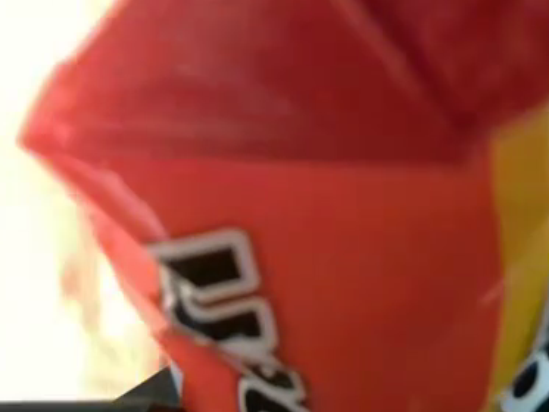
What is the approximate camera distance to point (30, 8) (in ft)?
0.804

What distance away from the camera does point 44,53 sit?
252 millimetres

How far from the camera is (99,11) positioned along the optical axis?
26.1 centimetres

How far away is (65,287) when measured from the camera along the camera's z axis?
27.2 centimetres

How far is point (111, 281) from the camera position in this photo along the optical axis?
11.24 inches

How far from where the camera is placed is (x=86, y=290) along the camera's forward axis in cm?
27.8
